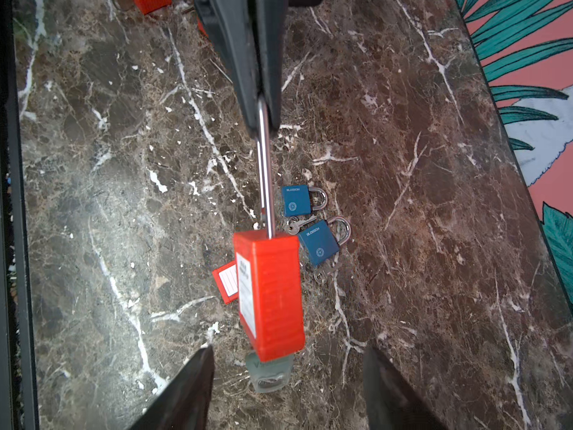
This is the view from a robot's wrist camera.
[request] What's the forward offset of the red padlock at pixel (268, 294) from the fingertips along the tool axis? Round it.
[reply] Approximately 0.01 meters.
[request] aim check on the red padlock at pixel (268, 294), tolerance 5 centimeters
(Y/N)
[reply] Y.
